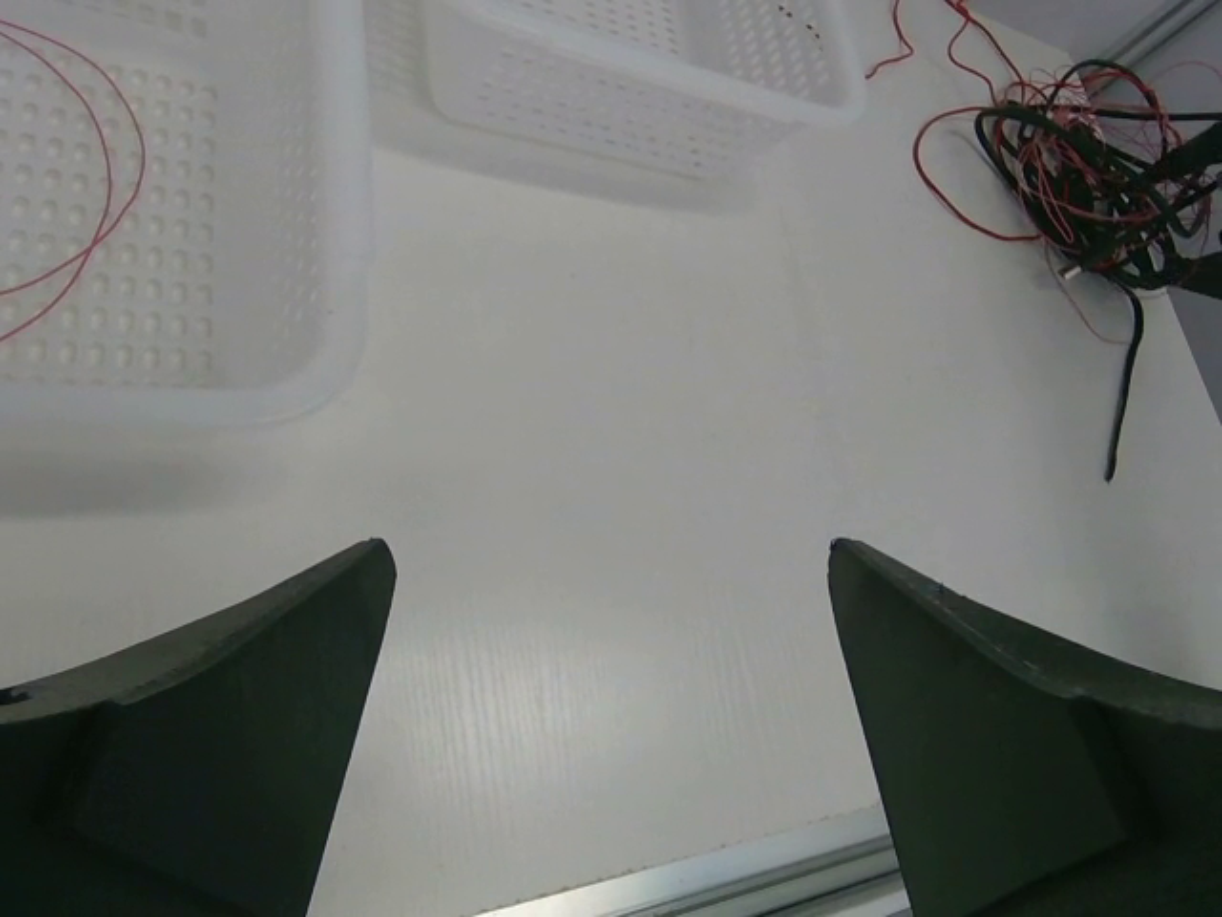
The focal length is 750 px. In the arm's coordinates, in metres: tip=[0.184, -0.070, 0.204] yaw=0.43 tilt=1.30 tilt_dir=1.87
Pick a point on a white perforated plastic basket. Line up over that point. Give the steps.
White perforated plastic basket: pixel (684, 86)
Spot straight below the gripper: (414, 670)
Gap right in the image ~ 0.081 m
Gap up in the image ~ 0.264 m
Image right, in the arm's axes = (cos(yaw), sin(yaw)) = (cos(0.43), sin(0.43)) = (0.909, 0.417)
Image up, in the arm's axes = (-sin(yaw), cos(yaw)) = (-0.417, 0.909)
Move = gap right * image right + gap up * image up = 0.081 * (0.909, 0.417) + 0.264 * (-0.417, 0.909) = (-0.036, 0.274) m
New position = tip + move = (0.184, -0.070) + (-0.036, 0.274) = (0.148, 0.204) m
Distance to move = sqrt((-0.036)**2 + 0.274**2) = 0.276 m
Lined up to begin with (within 0.02 m)? 0.276 >= 0.02, so no
